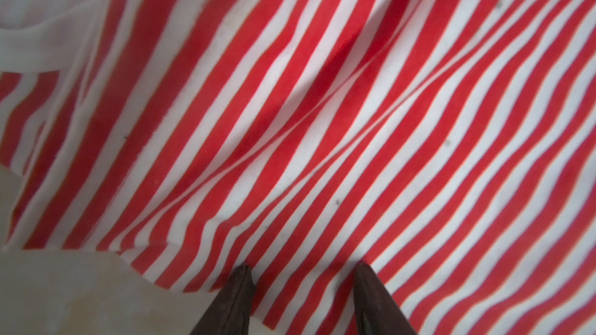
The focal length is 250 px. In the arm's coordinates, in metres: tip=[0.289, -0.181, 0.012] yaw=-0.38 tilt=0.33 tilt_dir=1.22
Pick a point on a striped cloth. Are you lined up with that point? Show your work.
Striped cloth: at (323, 99)
Going straight down, the gripper lands at: (296, 286)
Error right in the image ~ 0.009 m
Error up in the image ~ 0.065 m
Image right, in the arm's axes = (cos(yaw), sin(yaw)) = (cos(-0.38), sin(-0.38)) = (0.929, -0.371)
Image up, in the arm's axes = (-sin(yaw), cos(yaw)) = (0.371, 0.929)
Move = error right * image right + error up * image up = 0.009 * (0.929, -0.371) + 0.065 * (0.371, 0.929) = (0.032, 0.057) m
Target = tip + move = (0.289, -0.181) + (0.032, 0.057) = (0.321, -0.124) m
Length of the move = sqrt(0.032**2 + 0.057**2) = 0.065 m
Lined up (within 0.02 m)? 0.065 >= 0.02, so no
